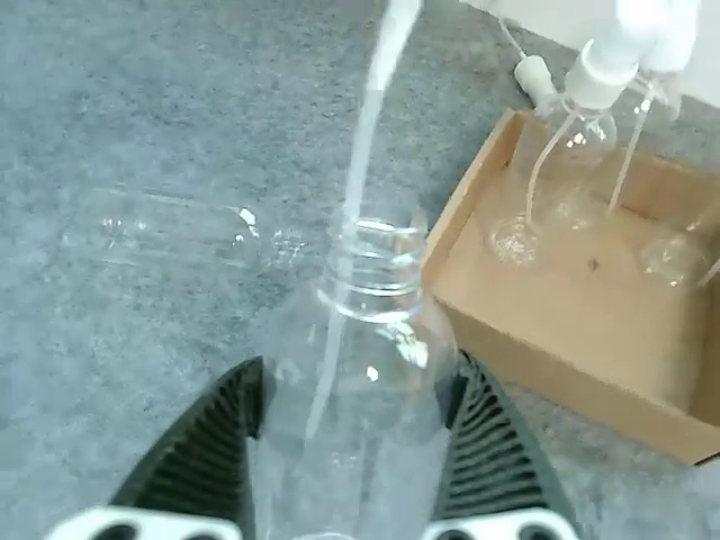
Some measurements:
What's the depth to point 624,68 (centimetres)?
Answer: 18.8
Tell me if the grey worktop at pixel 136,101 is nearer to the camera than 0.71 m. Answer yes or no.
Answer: yes
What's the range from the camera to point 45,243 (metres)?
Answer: 0.283
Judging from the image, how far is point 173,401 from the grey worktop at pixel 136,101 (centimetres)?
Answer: 22.9
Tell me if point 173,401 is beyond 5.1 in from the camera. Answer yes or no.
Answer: yes
